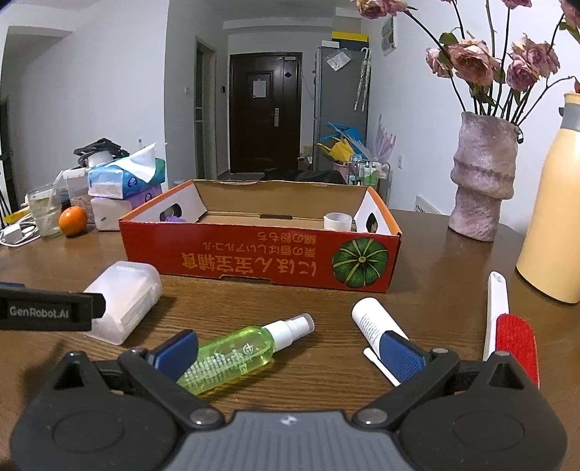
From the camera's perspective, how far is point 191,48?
2.714m

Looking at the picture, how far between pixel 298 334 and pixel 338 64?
3.021 m

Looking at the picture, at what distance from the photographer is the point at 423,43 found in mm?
1186

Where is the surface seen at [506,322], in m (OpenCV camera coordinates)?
(0.204, 0.076, 0.201)

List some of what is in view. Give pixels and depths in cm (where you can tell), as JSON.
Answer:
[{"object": "white tube", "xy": [375, 322], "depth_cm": 21.8}, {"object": "yellow flask", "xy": [561, 204]}, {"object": "red-and-white brush", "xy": [504, 322], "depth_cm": 20.2}, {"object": "green spray bottle", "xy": [239, 351], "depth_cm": 18.6}]

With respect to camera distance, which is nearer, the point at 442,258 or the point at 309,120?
the point at 442,258

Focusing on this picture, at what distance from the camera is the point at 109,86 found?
2207 millimetres

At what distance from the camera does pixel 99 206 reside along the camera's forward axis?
44.3cm

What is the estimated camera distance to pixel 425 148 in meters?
1.340

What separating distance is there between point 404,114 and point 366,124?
3.991ft

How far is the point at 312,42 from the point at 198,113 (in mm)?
2174

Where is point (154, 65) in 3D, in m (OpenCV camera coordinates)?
(-1.286, -1.680, 2.178)

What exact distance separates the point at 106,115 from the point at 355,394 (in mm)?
3203

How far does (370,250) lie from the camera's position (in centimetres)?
28.1

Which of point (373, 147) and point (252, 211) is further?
point (373, 147)

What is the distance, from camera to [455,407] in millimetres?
49

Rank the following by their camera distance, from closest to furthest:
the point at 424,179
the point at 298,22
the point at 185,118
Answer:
1. the point at 424,179
2. the point at 185,118
3. the point at 298,22

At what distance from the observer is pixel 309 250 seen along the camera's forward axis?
289 mm
